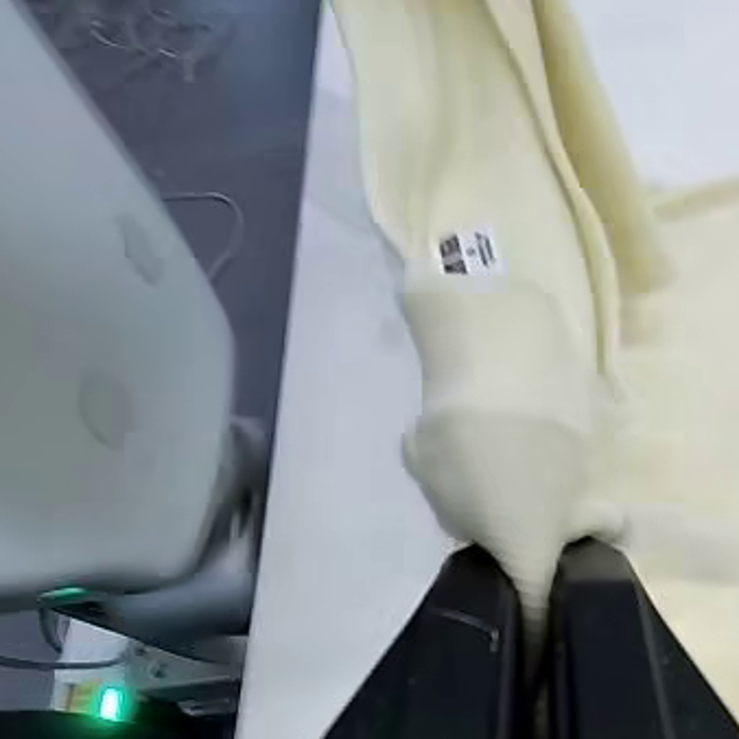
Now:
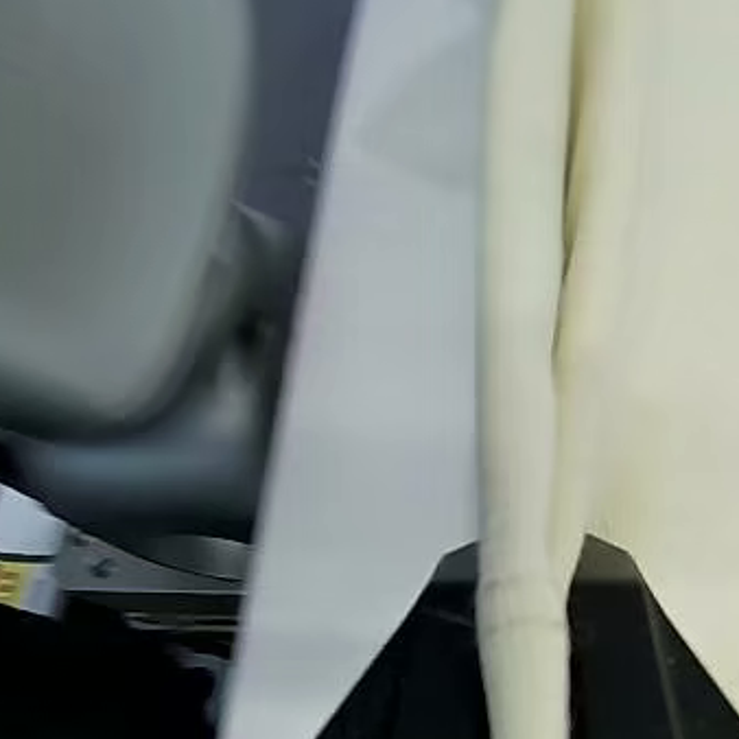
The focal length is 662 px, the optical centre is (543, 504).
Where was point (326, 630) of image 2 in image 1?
[329, 671]
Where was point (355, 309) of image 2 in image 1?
[326, 482]
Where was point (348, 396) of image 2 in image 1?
[327, 534]
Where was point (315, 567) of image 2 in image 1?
[319, 636]
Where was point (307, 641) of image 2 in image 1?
[319, 679]
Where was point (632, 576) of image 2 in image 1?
on the gripper
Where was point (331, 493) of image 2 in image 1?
[323, 592]
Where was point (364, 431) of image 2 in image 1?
[338, 554]
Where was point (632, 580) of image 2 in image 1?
on the gripper
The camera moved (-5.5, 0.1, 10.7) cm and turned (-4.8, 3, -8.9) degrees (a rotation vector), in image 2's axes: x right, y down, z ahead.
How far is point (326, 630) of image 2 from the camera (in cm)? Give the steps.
In image 1: (329, 671)
Lens distortion: small
With the camera's turn undone = (329, 671) rotated by (4.8, -3, 8.9) degrees = (275, 578)
Shift in y = 578 − 630 = -52 px
Pixels from centre = 578 − 504 = 74 px
Depth = (focal length × move down − pixels from centre × move ahead) / shift = (662 × 0.1 − 74 × 10.7) / (-52) = (66.2 − 791.8) / (-52) = -725.6 / (-52) = 14.0 cm
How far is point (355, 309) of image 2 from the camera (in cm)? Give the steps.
In image 1: (326, 482)
Lens distortion: small
With the camera's turn undone = (326, 482) rotated by (4.8, -3, 8.9) degrees = (296, 388)
Shift in y = 388 − 309 = 79 px
Pixels from centre = 388 − 504 = -116 px
Depth = (focal length × move down − pixels from centre × move ahead) / shift = (662 × 0.1 − (-116) × 10.7) / 79 = (66.2 − (-1241.2)) / 79 = 1307.4 / 79 = 16.5 cm
